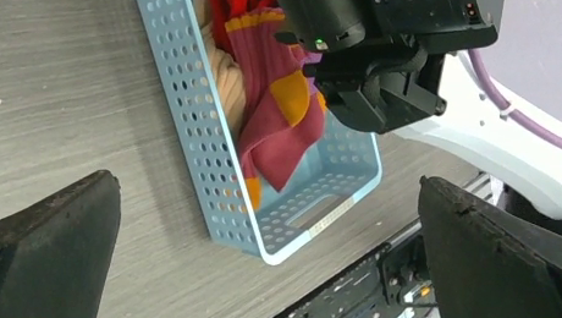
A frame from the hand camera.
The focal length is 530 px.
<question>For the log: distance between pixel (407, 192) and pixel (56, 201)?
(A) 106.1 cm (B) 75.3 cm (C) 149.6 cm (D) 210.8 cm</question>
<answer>B</answer>
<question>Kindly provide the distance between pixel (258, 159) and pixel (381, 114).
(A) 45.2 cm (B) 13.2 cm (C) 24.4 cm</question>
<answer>C</answer>
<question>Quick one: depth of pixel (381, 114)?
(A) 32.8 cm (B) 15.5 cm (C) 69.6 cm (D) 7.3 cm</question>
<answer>A</answer>
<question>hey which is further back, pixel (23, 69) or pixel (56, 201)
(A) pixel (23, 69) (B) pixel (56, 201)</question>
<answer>A</answer>
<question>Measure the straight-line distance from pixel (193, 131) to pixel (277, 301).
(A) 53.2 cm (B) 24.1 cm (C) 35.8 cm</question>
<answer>B</answer>
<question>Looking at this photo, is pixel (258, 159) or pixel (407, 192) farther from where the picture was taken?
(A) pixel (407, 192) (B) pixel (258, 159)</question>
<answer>A</answer>
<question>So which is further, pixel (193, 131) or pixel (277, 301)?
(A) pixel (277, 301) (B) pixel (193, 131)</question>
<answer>A</answer>
